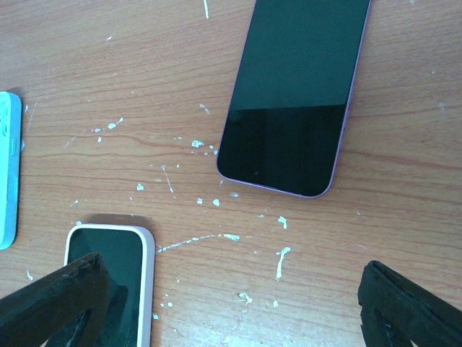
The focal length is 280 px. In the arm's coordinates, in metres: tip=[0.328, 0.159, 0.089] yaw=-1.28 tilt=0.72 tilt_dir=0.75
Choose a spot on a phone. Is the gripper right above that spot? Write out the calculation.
Phone: pixel (281, 140)
Spot straight below the gripper: (284, 245)
Error right in the image ≈ 0.003 m
Error up in the image ≈ 0.062 m
Image right, in the arm's axes = (cos(yaw), sin(yaw)) = (cos(-1.28), sin(-1.28)) = (0.287, -0.958)
Image up, in the arm's axes = (-sin(yaw), cos(yaw)) = (0.958, 0.287)
Move = error right * image right + error up * image up = 0.003 * (0.287, -0.958) + 0.062 * (0.958, 0.287) = (0.060, 0.015) m
Target = tip + move = (0.328, 0.159) + (0.060, 0.015) = (0.388, 0.174) m
Distance to move = sqrt(0.060^2 + 0.015^2) = 0.062 m
Lined up (within 0.02 m)? 0.062 >= 0.02, so no
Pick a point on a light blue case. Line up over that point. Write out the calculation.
Light blue case: pixel (11, 187)
Spot straight below the gripper: (284, 245)
Error right in the image ≈ -0.250 m
Error up in the image ≈ 0.044 m
Image right, in the arm's axes = (cos(yaw), sin(yaw)) = (cos(-1.28), sin(-1.28)) = (0.287, -0.958)
Image up, in the arm's axes = (-sin(yaw), cos(yaw)) = (0.958, 0.287)
Move = error right * image right + error up * image up = -0.250 * (0.287, -0.958) + 0.044 * (0.958, 0.287) = (-0.030, 0.252) m
Target = tip + move = (0.328, 0.159) + (-0.030, 0.252) = (0.298, 0.411) m
Distance to move = sqrt((-0.030)^2 + 0.252^2) = 0.254 m
Lined up before moving (within 0.02 m)? 0.254 >= 0.02, so no
